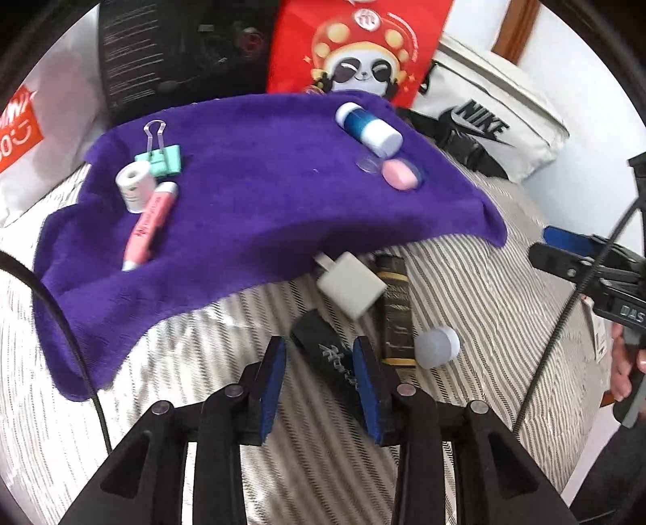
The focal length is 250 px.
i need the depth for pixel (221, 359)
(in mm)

120 millimetres.

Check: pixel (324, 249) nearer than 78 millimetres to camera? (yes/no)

No.

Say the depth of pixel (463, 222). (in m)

0.191 metres.

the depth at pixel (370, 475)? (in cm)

10.1 centimetres.

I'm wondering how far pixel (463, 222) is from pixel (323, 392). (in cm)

18.3 centimetres.

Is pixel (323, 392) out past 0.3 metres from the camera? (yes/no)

No.

